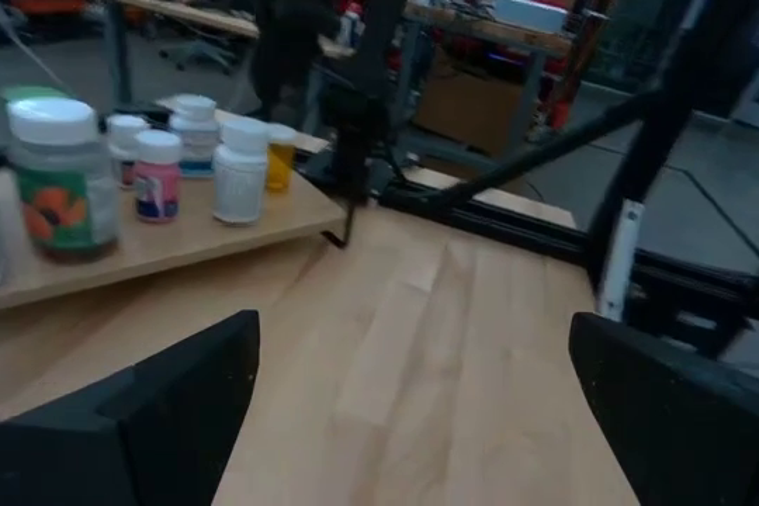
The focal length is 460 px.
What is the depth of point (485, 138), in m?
2.31
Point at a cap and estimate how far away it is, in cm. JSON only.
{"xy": [52, 121], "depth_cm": 30.1}
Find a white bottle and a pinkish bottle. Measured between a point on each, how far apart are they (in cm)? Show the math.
White bottle: pixel (241, 155), depth ~ 41.8 cm
Pinkish bottle: pixel (156, 177), depth ~ 40.3 cm
Difference across the image ~ 7.4 cm
Depth difference = 41.8 - 40.3 = 1.5 cm
Total distance = sqrt(difference across the image**2 + depth difference**2) = sqrt(7.4**2 + 1.5**2) = 7.6 cm
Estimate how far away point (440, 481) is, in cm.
32.1
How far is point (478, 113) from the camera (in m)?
2.28
